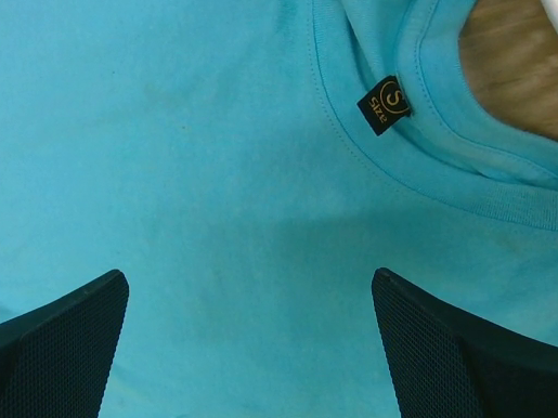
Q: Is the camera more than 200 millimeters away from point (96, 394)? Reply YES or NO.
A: NO
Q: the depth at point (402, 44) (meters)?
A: 0.166 meters
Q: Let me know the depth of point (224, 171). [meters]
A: 0.220 meters
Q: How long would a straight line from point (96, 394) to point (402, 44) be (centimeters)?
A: 16.1 centimeters
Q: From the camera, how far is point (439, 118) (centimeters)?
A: 15.6 centimeters
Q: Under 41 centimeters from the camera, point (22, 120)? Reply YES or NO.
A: YES
